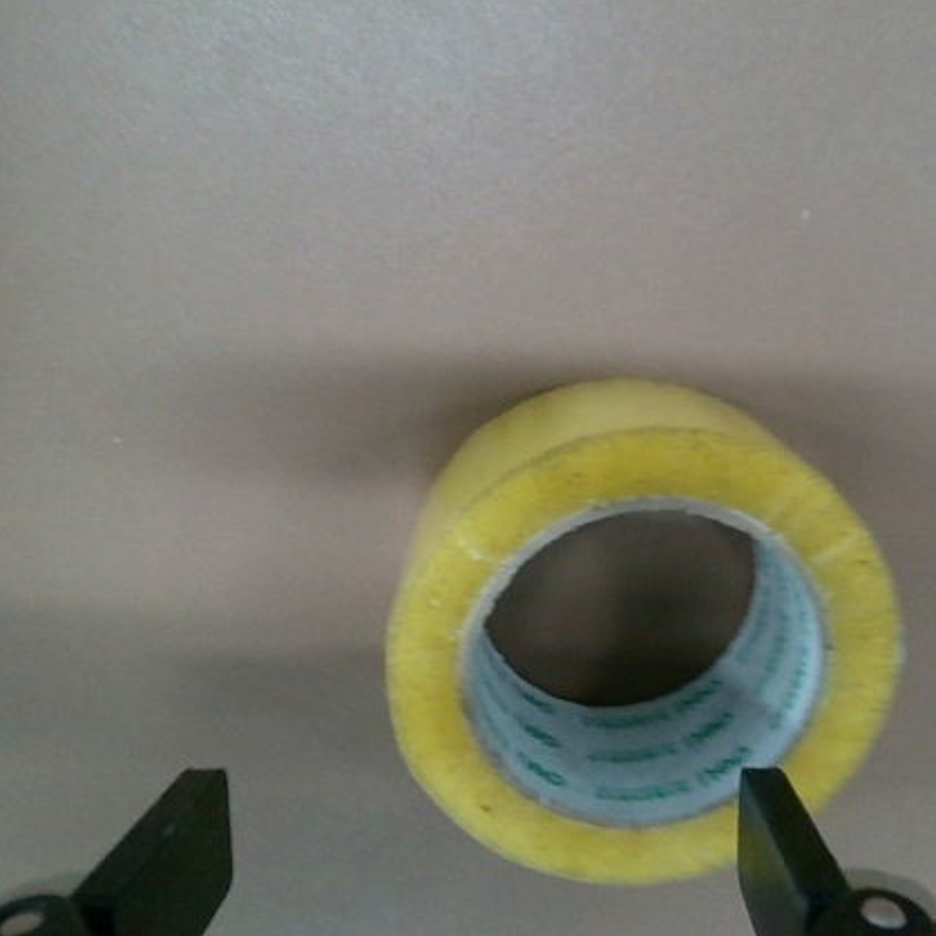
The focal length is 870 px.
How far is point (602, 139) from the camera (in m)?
0.196
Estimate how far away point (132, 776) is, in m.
0.235
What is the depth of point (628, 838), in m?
0.195
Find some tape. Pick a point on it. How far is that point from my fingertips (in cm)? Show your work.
Where the fingertips would meet: at (486, 788), depth ≈ 16.4 cm
Tape: at (602, 796), depth ≈ 20.3 cm
Ahead = object depth − fingertip depth = 20.3 − 16.4 = 3.9 cm
Right of the fingertips ≈ 2.5 cm
Down from the fingertips ≈ 1.7 cm
Distance = √(ahead² + right² + down²) = √(3.9² + 2.5² + 1.7²) = 4.9 cm
